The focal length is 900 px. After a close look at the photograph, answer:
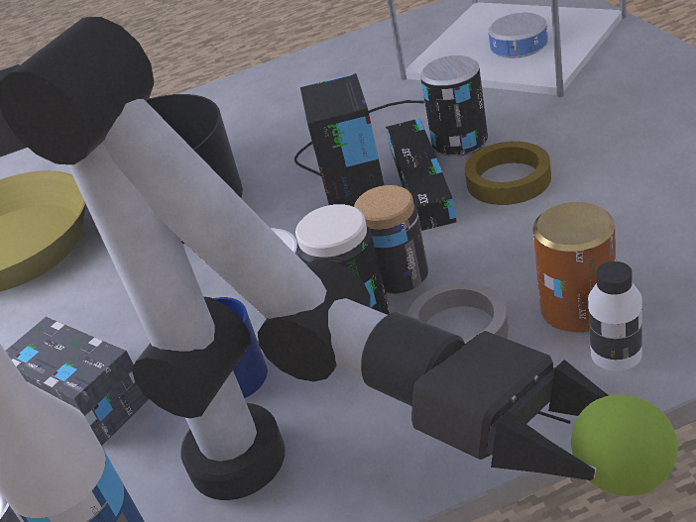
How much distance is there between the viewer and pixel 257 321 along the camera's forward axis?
992 millimetres

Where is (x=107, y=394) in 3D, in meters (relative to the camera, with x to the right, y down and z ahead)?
(-0.236, 0.132, 0.880)

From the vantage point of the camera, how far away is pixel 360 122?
3.312 ft

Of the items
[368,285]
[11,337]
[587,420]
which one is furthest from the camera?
[11,337]

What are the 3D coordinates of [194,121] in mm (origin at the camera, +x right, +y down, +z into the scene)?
(-211, -192, 1234)

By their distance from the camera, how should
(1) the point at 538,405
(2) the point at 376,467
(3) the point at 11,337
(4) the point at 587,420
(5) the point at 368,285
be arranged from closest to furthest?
(4) the point at 587,420 < (1) the point at 538,405 < (2) the point at 376,467 < (5) the point at 368,285 < (3) the point at 11,337

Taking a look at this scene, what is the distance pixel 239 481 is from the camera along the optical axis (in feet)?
2.580

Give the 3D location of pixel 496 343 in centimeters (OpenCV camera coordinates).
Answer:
(11.3, 6.3, 68.7)

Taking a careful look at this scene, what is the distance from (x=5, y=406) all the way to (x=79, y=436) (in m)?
0.059

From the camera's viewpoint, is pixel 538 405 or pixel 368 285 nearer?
pixel 538 405

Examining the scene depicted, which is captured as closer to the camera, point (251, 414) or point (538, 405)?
point (538, 405)

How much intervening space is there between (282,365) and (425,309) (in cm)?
22.7

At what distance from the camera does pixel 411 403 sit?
0.678m

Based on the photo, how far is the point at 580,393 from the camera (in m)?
0.658

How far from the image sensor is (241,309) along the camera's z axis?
0.896 m

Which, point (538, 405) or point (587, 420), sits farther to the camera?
point (538, 405)

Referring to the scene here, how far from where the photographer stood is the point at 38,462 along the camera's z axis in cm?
61.1

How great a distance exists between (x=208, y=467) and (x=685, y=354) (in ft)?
1.466

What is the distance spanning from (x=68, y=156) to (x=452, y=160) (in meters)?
0.661

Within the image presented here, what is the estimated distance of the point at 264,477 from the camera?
2.623 feet

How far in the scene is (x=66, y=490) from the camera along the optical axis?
0.628m

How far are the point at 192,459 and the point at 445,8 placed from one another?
3.282ft

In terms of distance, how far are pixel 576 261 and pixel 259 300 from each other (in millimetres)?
303
